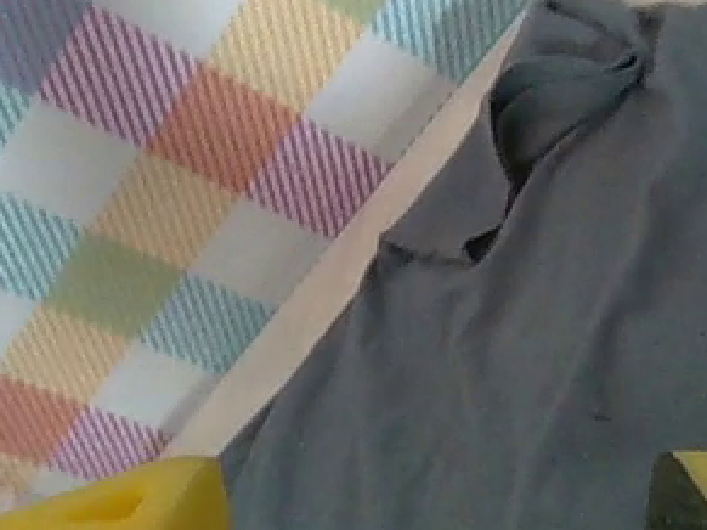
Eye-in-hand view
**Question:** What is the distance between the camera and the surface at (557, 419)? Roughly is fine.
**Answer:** Approx. 47 cm

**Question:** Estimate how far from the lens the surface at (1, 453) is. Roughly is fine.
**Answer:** Approx. 92 cm

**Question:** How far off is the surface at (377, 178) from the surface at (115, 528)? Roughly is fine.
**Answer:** Approx. 70 cm

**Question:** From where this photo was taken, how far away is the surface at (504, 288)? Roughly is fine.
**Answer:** Approx. 56 cm

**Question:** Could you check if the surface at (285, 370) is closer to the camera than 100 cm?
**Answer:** Yes

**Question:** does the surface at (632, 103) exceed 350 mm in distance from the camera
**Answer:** Yes

